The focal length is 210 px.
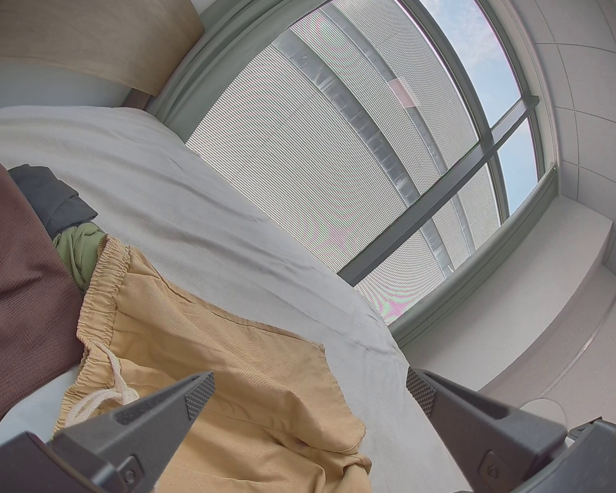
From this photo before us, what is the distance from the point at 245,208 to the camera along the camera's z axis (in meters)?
0.862

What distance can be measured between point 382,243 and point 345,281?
1.267 feet

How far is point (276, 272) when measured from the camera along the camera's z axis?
60.5 cm

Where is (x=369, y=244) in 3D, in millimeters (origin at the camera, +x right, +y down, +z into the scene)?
(452, -18, 1487)

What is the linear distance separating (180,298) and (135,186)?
11.22 inches

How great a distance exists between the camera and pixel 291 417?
19.4 cm

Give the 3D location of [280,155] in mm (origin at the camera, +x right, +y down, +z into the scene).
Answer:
(-143, -489, 1073)

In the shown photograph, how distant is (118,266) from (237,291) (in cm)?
25.9

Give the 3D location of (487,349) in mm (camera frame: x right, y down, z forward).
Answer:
(1591, 857, 1315)

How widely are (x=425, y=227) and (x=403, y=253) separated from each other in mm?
252

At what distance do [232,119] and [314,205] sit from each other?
2.158ft

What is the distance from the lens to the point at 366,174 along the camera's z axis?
4.008 feet

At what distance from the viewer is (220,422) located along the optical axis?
0.506 ft

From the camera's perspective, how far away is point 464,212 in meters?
1.392

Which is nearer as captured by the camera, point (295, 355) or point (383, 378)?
point (295, 355)

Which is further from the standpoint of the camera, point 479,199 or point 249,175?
point 479,199

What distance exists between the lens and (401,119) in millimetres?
1075

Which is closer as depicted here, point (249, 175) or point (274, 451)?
point (274, 451)

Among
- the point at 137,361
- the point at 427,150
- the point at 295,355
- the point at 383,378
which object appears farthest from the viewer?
the point at 427,150

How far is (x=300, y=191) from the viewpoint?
1.191 metres

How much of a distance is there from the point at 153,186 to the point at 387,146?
1.204 m

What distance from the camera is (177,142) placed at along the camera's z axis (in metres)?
0.782

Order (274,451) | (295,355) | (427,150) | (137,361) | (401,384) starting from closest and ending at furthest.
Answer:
(137,361) < (274,451) < (295,355) < (401,384) < (427,150)
